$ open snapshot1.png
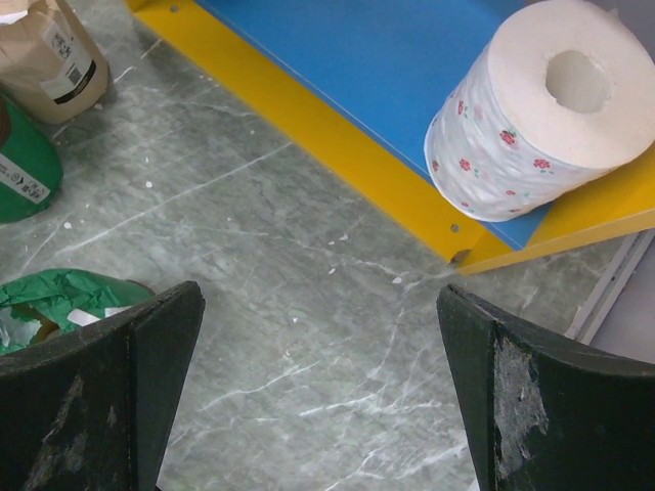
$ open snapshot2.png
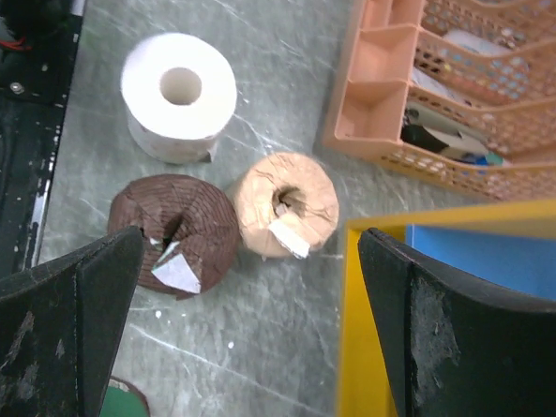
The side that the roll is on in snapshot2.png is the left.
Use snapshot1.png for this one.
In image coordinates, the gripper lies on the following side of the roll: left.
